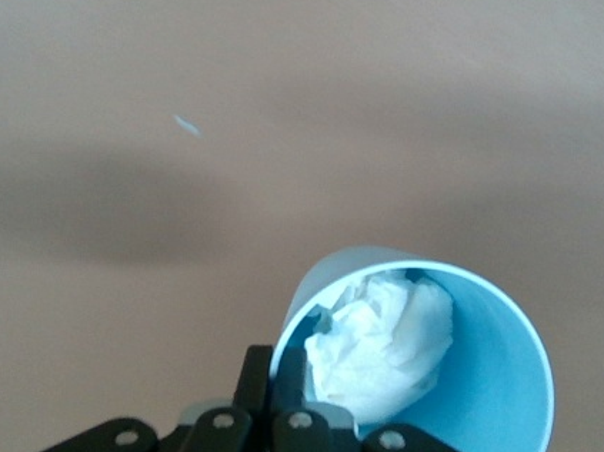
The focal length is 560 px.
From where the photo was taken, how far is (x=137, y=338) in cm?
38.6

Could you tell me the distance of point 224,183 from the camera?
0.356 meters

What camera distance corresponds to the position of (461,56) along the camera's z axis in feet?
1.133

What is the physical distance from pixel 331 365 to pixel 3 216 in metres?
0.255

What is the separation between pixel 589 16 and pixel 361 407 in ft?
0.975

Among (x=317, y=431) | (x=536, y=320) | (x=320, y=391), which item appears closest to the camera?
(x=317, y=431)

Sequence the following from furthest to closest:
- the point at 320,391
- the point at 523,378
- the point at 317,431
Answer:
the point at 320,391
the point at 523,378
the point at 317,431

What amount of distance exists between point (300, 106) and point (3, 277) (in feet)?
0.724

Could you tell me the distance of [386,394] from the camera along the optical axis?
0.201 m

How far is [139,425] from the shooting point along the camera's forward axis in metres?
0.121

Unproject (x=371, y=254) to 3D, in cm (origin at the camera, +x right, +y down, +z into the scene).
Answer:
(2.7, 1.1, 21.1)

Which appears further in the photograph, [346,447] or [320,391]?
[320,391]

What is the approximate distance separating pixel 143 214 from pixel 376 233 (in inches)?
6.09

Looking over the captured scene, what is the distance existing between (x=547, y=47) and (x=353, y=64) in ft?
0.424

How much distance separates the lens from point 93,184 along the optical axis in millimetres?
346

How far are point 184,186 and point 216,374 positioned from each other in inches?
5.54

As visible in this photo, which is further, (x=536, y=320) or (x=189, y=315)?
(x=536, y=320)

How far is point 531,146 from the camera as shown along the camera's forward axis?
372 millimetres

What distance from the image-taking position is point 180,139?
0.343 m

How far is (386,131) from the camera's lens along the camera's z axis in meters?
0.356

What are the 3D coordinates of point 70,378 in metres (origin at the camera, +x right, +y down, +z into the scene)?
(-0.160, 0.105, 0.390)

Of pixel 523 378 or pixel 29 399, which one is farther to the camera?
pixel 29 399

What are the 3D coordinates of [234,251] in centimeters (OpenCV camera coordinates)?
(-4.5, 1.7, 37.3)
